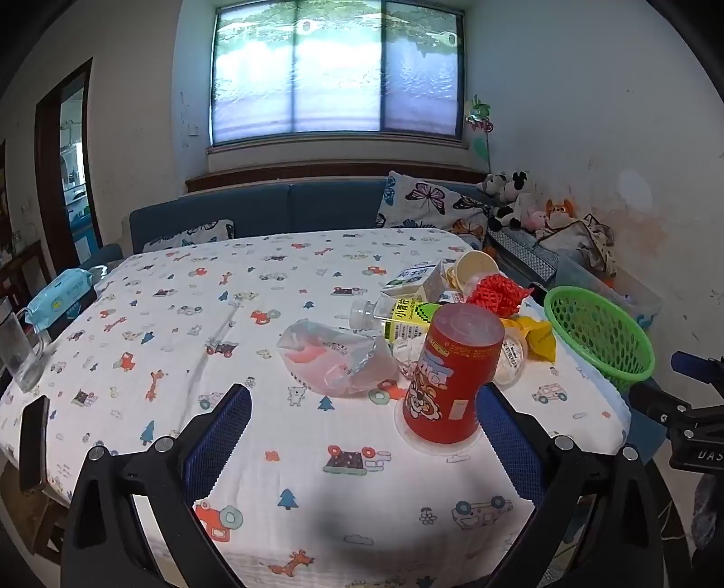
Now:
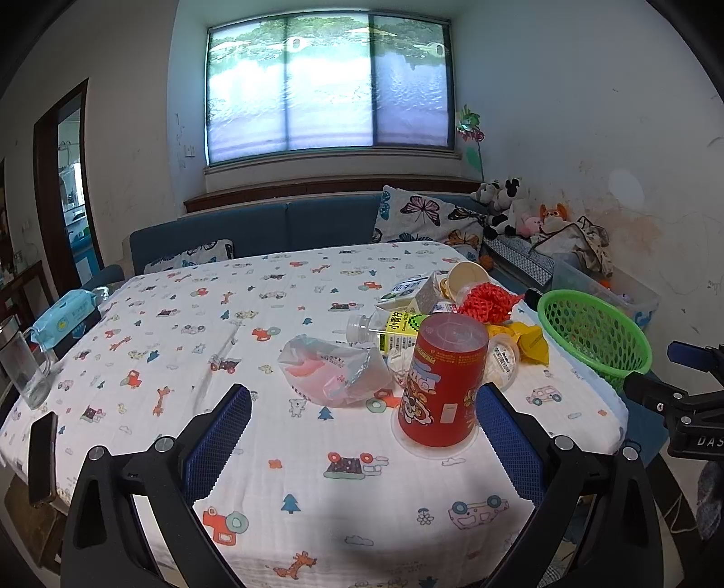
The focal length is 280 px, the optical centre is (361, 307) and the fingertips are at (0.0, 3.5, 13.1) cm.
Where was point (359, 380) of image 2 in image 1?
[363, 370]
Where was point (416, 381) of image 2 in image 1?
[426, 373]
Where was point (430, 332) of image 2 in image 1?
[443, 323]
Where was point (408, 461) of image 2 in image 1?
[412, 456]
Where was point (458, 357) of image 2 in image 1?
[473, 351]
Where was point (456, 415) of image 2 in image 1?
[465, 412]
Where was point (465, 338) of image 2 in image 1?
[480, 331]
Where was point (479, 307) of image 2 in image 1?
[488, 298]
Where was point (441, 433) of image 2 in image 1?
[448, 429]
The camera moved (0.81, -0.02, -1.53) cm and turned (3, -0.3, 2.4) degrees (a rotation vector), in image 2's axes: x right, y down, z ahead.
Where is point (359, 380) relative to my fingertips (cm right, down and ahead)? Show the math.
Match in image 1: (363, 370)
Lens distortion: small
Corrected for the turn = (363, 370) rotated by (-3, 0.3, -2.4) degrees = (367, 385)
Disparity in x = 367 - 359 = 8 px, too small to triangulate
Estimated depth: about 26.6 cm
Right of the camera: about -0.2 cm
Down from the camera: about 7.1 cm
Offset = (right, down, depth) - fingertips = (-0.2, 7.1, 26.6) - (0.0, 3.5, 13.1) = (-0.2, 3.6, 13.5) cm
Between the fingers? no
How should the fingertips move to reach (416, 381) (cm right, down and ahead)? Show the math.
Match in image 1: (426, 373)
Lens distortion: small
Corrected for the turn = (426, 373) rotated by (-3, 0.3, -2.4) degrees = (432, 386)
Disparity in x = 432 - 416 = 16 px
Pixels from centre = 432 - 361 = 71 px
Depth = (focal length * move right - pixels from centre * move ahead) / disparity = (280 * 0.81 - 71 * (-1.53)) / 16 = (226.8 - (-108.63)) / 16 = 335.43 / 16 = 21.0 cm
Right of the camera: about 4.3 cm
Down from the camera: about 5.7 cm
Offset = (right, down, depth) - fingertips = (4.3, 5.7, 21.0) - (0.0, 3.5, 13.1) = (4.3, 2.2, 7.9) cm
Between the fingers? no
